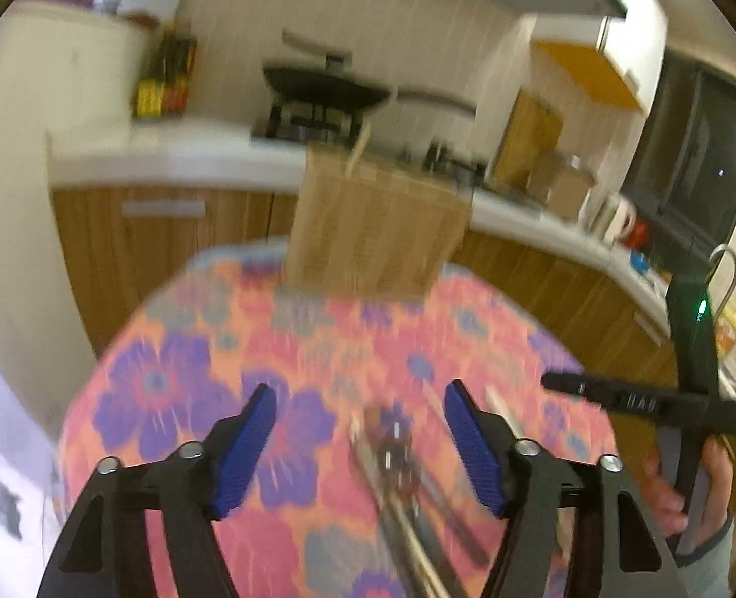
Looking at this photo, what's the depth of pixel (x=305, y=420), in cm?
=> 22.0 cm
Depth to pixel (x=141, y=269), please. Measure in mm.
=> 428 mm
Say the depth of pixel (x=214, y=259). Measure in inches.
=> 13.2 in
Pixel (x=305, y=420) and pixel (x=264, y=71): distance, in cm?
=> 67.8 cm
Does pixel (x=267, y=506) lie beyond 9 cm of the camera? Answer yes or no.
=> yes
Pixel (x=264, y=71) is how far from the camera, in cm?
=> 51.1 cm
